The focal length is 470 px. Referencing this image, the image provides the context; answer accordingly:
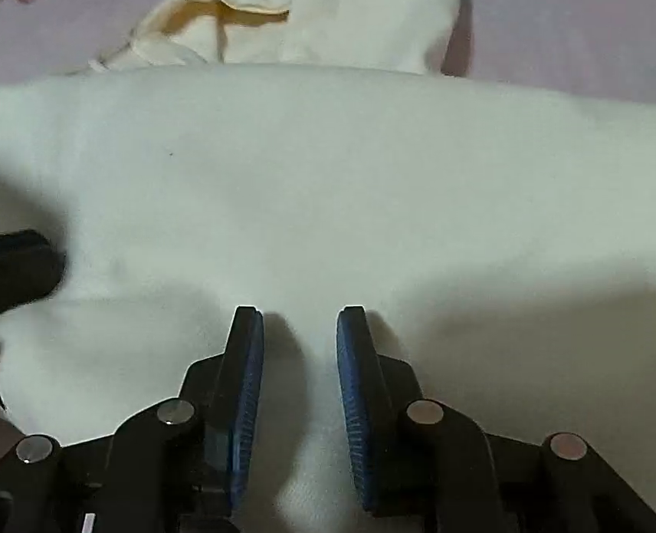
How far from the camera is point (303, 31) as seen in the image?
26.5 cm

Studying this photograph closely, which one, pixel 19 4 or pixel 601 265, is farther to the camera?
pixel 19 4

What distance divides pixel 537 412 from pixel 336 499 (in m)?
0.051

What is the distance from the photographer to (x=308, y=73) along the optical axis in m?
0.156

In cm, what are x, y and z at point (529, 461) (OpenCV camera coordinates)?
(3.6, 3.6, 7.5)

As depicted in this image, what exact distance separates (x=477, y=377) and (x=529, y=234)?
1.69 inches

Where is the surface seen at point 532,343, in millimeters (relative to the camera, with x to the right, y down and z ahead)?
(52, 21, 113)

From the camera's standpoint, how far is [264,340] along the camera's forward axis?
119 millimetres

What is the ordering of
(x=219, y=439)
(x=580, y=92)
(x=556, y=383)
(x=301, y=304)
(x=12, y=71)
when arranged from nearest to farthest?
(x=219, y=439) → (x=556, y=383) → (x=301, y=304) → (x=580, y=92) → (x=12, y=71)

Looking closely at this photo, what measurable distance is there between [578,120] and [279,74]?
10.5cm

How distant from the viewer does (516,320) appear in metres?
0.116

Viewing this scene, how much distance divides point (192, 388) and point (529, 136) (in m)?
0.117

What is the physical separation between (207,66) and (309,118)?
5.6 cm

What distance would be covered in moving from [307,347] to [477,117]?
8.6 cm

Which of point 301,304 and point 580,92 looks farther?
point 580,92

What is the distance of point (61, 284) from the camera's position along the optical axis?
0.150 metres

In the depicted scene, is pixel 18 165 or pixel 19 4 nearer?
pixel 18 165

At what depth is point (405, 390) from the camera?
0.093 m

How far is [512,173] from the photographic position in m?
0.130

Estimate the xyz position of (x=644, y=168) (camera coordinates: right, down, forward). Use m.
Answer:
(0.100, -0.027, 0.121)

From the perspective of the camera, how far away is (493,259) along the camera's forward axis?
0.124 meters

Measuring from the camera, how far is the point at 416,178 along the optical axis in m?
0.136

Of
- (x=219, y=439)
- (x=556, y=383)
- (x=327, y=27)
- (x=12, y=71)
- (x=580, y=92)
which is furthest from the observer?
(x=12, y=71)
